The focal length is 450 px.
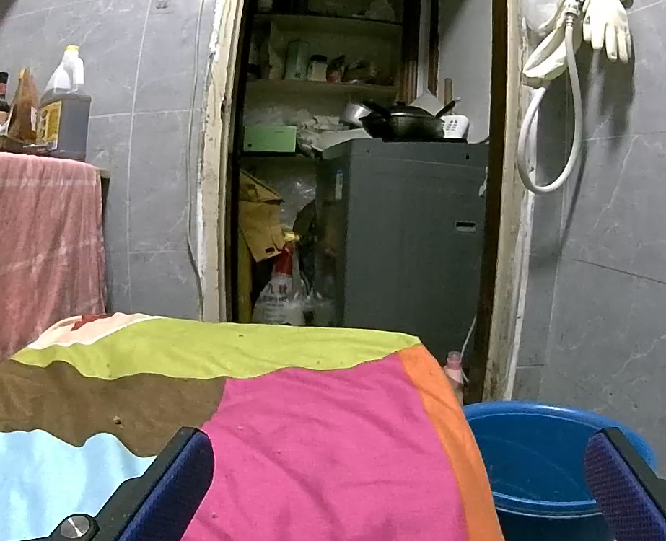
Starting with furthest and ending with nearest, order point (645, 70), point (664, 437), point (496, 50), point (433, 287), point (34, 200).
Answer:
point (433, 287) → point (496, 50) → point (645, 70) → point (664, 437) → point (34, 200)

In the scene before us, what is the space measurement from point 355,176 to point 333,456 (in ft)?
3.589

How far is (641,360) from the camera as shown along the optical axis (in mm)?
710

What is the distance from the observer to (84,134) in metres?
0.724

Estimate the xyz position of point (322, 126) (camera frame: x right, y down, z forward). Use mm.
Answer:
(-64, -725, 2158)

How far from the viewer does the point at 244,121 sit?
2.058 metres

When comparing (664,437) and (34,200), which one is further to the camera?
(664,437)

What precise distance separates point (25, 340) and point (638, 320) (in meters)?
1.056

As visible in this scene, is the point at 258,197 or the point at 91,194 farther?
the point at 258,197

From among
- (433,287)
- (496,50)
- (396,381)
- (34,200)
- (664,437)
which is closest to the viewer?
(396,381)

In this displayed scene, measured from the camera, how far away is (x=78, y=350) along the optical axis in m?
0.441

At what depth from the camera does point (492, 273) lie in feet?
3.574

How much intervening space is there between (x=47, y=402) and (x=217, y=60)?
78.2 cm

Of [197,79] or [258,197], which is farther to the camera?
[258,197]

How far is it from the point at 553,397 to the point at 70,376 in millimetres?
1073

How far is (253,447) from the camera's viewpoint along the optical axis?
11.02 inches

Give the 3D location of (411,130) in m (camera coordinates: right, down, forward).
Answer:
(0.269, -0.505, 1.512)

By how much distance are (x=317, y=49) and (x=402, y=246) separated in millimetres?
1333

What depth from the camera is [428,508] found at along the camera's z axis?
22.7cm

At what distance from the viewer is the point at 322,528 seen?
212 millimetres

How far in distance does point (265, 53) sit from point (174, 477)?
2.265m

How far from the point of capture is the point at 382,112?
1.491 meters

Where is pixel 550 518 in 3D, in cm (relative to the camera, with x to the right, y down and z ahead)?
(18.0, 21.0, 29.9)
